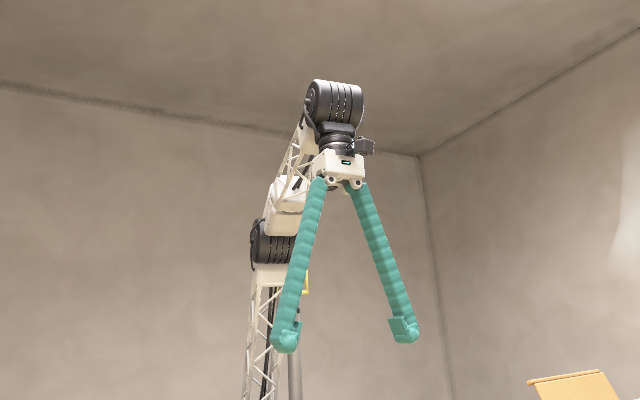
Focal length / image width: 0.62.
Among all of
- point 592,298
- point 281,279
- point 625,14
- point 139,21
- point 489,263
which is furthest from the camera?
point 489,263

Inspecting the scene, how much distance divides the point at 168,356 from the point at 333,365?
1492 mm

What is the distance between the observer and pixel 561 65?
3429 mm

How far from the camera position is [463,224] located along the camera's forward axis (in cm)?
437.4

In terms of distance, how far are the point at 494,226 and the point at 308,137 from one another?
12.166 feet

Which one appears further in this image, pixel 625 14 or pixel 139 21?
pixel 625 14

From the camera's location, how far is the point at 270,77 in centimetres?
336.2

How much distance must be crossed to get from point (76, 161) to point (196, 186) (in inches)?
38.34

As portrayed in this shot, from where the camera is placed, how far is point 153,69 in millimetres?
3178

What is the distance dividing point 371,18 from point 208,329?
2.747m

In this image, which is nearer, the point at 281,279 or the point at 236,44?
the point at 281,279

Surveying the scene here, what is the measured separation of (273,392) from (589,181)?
3138mm

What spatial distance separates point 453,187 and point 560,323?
1751mm

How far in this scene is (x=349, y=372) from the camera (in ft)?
12.633

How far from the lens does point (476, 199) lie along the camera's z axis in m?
4.246

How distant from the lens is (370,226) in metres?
0.691

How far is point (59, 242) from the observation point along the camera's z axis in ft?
10.174

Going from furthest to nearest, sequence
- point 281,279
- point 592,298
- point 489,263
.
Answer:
1. point 489,263
2. point 592,298
3. point 281,279

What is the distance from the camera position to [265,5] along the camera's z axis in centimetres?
262.3

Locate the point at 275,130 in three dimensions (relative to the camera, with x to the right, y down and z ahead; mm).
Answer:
(-468, -731, 4244)

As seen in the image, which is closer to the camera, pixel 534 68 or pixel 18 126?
pixel 18 126

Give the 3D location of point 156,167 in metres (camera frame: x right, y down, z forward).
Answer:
(-1.463, -0.291, 3.609)

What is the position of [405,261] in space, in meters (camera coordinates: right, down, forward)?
(0.965, 0.694, 4.555)
